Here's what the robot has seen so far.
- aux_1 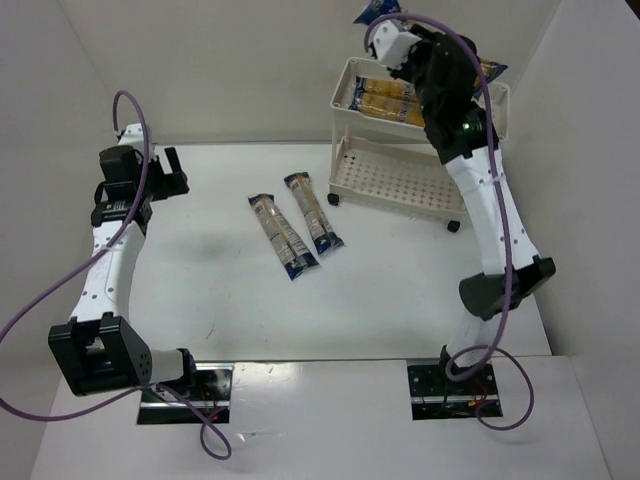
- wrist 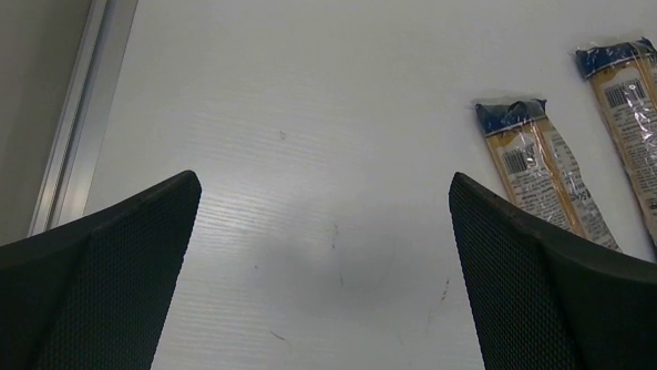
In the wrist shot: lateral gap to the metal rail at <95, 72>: 21.9 centimeters left
